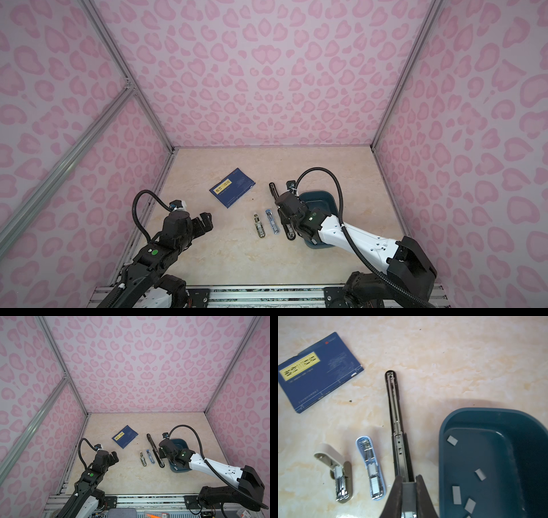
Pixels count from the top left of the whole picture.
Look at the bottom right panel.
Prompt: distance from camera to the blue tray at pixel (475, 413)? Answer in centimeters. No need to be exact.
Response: 20 centimeters

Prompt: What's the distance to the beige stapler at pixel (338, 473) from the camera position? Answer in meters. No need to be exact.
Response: 0.20 meters

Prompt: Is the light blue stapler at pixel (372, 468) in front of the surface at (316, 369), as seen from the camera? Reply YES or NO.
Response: YES

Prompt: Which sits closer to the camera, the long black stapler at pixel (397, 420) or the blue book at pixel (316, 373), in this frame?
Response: The long black stapler

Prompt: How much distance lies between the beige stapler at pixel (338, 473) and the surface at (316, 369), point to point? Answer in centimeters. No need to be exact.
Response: 25 centimeters

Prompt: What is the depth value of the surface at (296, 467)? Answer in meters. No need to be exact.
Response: 0.22 meters

